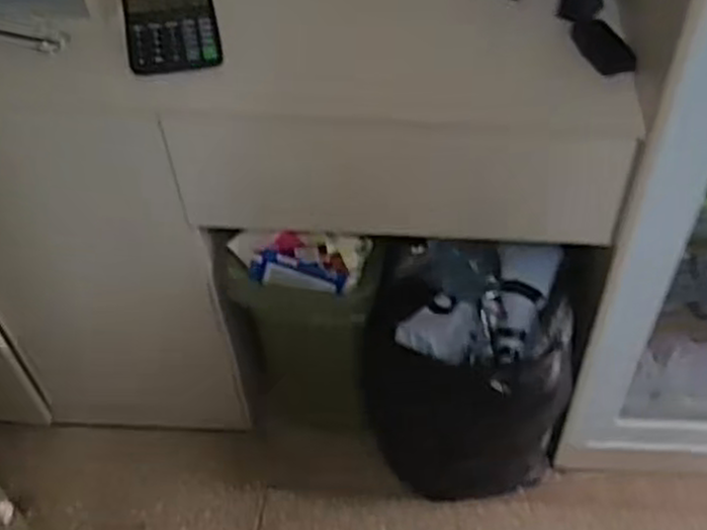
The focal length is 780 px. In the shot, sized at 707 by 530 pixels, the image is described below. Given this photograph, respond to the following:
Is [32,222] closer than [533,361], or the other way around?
[533,361]

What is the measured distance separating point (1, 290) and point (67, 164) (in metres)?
0.279

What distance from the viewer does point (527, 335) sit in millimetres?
1209

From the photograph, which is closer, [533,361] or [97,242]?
[533,361]

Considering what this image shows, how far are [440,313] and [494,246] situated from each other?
16.2 cm

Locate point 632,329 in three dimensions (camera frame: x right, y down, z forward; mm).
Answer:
(454, 104, 1224)

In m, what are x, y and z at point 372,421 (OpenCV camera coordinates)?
(0.041, 0.312, 1.546)

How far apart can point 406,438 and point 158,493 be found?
0.503 metres

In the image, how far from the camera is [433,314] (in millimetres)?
1249

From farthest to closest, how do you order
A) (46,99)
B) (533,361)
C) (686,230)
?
(46,99), (533,361), (686,230)

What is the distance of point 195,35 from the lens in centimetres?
111.7

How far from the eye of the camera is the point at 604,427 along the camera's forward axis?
4.900ft

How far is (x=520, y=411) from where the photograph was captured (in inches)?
47.58

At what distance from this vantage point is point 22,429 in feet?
5.305

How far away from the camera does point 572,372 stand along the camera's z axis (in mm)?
1288

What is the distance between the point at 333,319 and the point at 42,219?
63.4 cm

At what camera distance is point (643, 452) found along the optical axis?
1.528m

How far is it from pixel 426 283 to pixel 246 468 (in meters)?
0.610

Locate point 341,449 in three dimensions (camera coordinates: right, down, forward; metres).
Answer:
(-0.022, 0.384, 1.612)

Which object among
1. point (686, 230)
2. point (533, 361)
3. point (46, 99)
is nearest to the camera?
point (686, 230)

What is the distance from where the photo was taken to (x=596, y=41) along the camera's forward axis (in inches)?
41.56

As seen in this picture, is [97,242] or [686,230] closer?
[686,230]

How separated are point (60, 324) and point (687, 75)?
1.260 m
